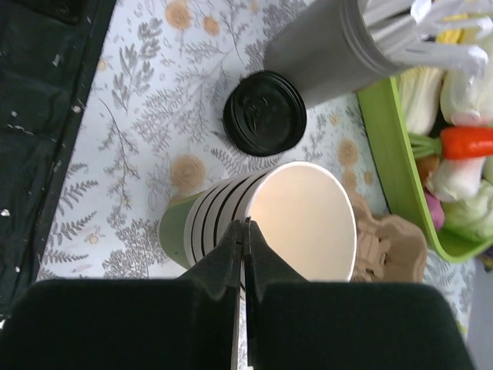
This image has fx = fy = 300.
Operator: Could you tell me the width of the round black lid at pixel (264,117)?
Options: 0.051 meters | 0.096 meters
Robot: 0.096 meters
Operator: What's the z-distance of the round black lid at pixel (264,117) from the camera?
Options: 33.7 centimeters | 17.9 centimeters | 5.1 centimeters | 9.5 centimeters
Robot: 33.7 centimeters
